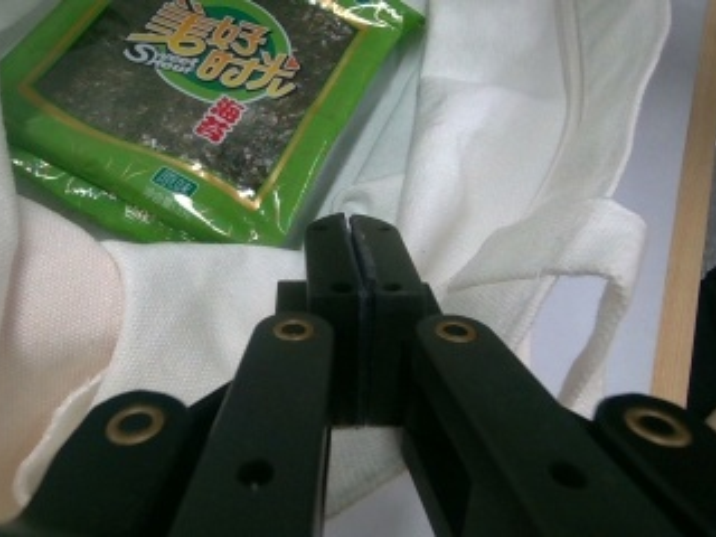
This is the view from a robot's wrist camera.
### How far is the surface at (45, 30) from where the picture was taken?
(1) 0.431 m
(2) 0.253 m
(3) 0.734 m
(4) 0.149 m
(4)

### What distance is the surface at (341, 101) from the camera at?
(1) 0.358 m
(2) 0.172 m
(3) 0.083 m
(2)

### Tell me the distance between the camera and the surface at (412, 502).
(1) 0.264 m
(2) 0.153 m
(3) 0.458 m
(2)

### Estimate the distance between the camera and the surface at (502, 251).
(1) 0.077 m
(2) 0.130 m
(2)

### whether the surface at (406, 388) is farther from the viewer than the surface at (567, 372)
(1) Yes
(2) No
(2)

